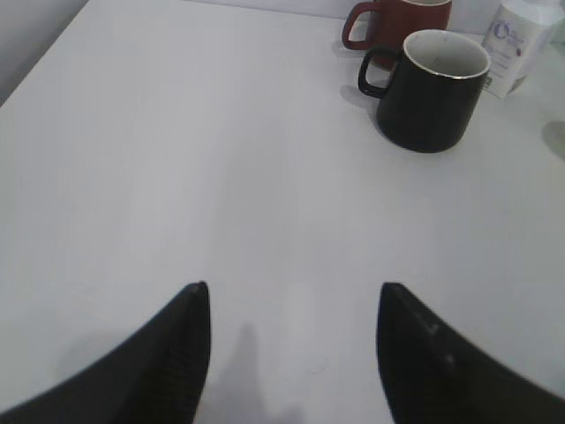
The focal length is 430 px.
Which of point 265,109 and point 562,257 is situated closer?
point 562,257

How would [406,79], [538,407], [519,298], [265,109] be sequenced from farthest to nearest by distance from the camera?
1. [265,109]
2. [406,79]
3. [519,298]
4. [538,407]

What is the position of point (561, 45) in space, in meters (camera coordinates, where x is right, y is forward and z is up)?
(0.383, 0.602, 0.208)

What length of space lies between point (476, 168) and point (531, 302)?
0.469 feet

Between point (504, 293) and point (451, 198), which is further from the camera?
point (451, 198)

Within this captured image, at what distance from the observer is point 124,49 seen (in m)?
0.51

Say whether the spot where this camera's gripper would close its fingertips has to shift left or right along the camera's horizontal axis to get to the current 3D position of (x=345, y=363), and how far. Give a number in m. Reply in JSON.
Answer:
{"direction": "right", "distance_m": 0.039}

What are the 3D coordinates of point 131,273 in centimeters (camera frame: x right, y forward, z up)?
(-11.1, 32.0, -5.6)

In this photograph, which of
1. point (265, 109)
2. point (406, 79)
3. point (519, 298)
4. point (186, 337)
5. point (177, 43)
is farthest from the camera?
point (177, 43)

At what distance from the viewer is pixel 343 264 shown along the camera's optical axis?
0.34 meters

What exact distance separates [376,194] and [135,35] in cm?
35.5

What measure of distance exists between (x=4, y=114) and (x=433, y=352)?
1.511 feet

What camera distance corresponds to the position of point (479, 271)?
0.35 meters

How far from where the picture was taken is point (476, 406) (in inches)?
2.56

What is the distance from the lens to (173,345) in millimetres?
87

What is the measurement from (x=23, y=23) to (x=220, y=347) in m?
0.45

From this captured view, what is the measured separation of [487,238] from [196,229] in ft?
0.80

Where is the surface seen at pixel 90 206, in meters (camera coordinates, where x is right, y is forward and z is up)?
(-0.157, 0.357, -0.008)

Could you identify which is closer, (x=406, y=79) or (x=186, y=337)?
(x=186, y=337)

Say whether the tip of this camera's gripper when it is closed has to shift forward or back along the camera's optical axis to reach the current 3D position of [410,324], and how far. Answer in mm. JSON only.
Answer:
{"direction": "back", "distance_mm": 27}

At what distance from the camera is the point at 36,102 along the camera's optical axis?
0.43 metres

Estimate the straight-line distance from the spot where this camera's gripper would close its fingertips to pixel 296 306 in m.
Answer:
0.20

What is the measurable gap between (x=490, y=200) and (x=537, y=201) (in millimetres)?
44

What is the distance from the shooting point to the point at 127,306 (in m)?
0.30

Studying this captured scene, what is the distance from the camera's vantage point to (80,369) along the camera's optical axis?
0.897ft

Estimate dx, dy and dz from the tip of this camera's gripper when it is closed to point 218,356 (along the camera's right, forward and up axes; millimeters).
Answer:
(-45, 165, -69)

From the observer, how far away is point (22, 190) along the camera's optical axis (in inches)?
14.24
